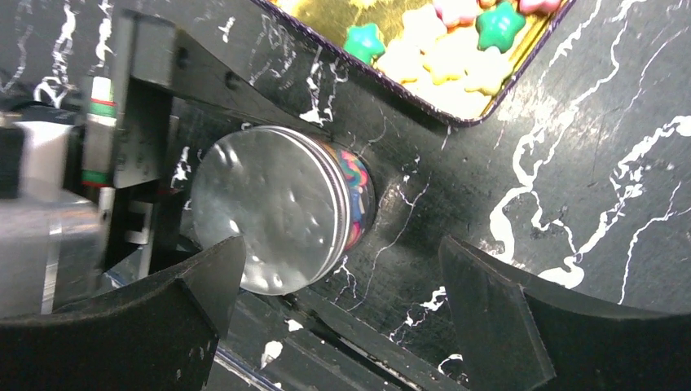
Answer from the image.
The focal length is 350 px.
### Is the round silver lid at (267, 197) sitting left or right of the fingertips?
left

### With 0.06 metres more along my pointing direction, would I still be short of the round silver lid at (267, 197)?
no

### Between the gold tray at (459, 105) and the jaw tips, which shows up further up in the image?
the gold tray at (459, 105)

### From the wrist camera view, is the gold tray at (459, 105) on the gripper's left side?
no

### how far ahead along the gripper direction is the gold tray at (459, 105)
0.086 metres

